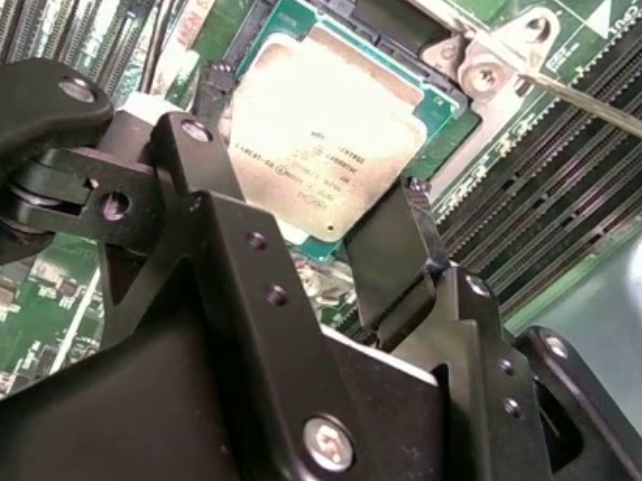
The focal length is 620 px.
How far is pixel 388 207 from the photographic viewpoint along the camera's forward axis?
154 millimetres

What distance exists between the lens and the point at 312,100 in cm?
13.7

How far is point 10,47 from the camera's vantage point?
0.431ft

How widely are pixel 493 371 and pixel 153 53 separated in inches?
3.76

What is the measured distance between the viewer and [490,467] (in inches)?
3.15

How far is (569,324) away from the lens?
0.585 ft

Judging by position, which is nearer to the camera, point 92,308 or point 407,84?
point 407,84

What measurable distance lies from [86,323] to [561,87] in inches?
5.73

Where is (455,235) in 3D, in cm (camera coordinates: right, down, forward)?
(3.5, -0.1, 16.8)

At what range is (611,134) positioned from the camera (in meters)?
0.151

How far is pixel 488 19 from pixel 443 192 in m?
0.042

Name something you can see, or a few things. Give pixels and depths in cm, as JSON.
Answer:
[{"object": "cpu", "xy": [328, 126], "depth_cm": 14.1}, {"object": "thin locking lever", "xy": [641, 131], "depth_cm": 11.3}]

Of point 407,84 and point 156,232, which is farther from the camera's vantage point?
point 407,84

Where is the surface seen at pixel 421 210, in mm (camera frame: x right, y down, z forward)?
(23, -7, 150)

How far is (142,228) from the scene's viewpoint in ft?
0.372

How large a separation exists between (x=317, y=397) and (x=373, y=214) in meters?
0.093

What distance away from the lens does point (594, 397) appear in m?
0.118

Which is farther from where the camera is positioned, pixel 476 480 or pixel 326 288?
pixel 326 288
